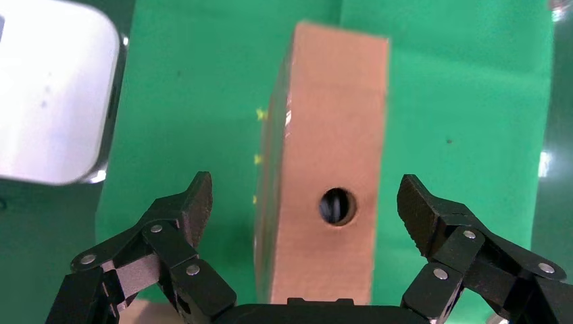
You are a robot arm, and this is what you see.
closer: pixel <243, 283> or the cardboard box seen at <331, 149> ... the cardboard box seen at <331, 149>
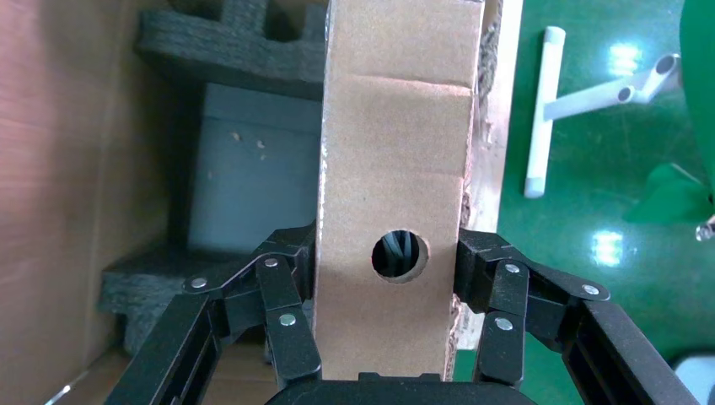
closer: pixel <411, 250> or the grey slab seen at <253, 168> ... pixel <411, 250>
